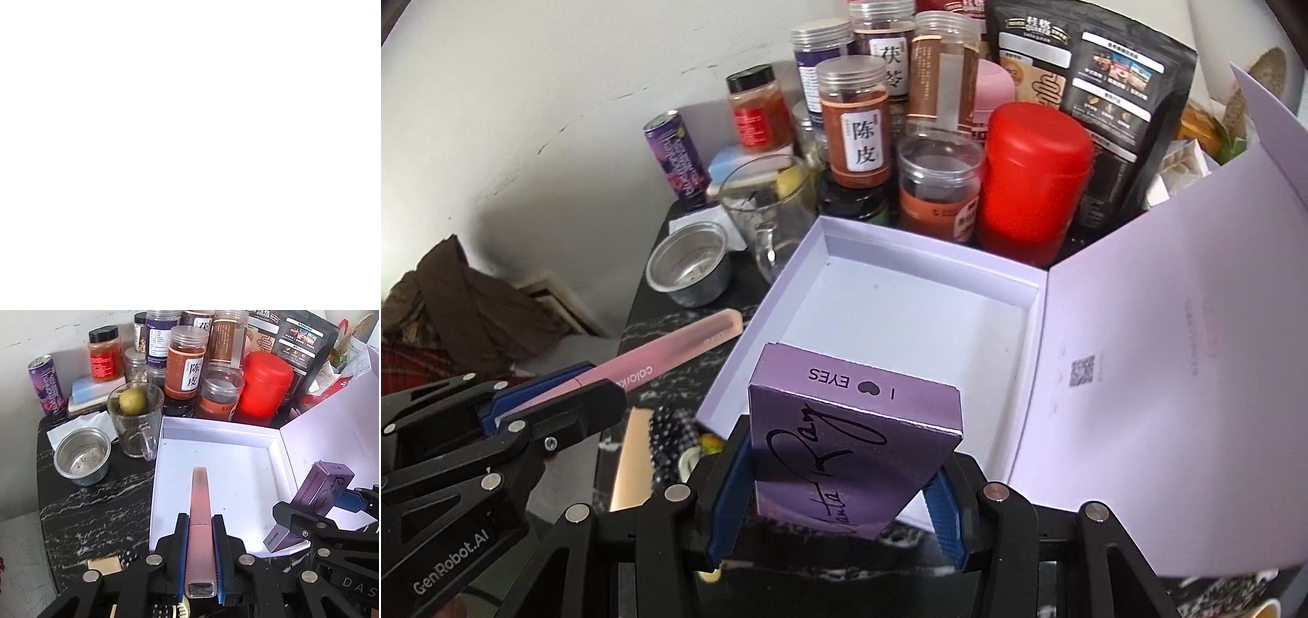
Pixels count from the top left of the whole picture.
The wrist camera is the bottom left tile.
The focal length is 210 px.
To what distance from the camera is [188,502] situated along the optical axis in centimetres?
32.1

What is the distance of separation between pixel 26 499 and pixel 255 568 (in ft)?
2.64

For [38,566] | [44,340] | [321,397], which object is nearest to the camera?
[44,340]

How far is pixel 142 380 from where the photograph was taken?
0.40 meters

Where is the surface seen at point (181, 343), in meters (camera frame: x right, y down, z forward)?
(-0.014, -0.174, 0.262)

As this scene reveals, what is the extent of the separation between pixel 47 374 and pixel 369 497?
0.51 metres

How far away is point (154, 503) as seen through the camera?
27.2 centimetres

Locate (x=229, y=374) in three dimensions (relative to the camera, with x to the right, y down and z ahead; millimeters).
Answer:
(67, -152, 322)

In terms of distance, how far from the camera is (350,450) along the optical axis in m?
0.23

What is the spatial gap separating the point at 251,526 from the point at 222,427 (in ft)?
0.59

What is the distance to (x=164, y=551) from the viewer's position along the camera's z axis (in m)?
0.09

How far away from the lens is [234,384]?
336 mm

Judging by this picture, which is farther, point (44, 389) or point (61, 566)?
point (44, 389)

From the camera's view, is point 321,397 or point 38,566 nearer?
point 321,397

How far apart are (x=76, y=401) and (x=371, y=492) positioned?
0.48 meters

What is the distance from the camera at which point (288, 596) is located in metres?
0.06

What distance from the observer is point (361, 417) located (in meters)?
0.23
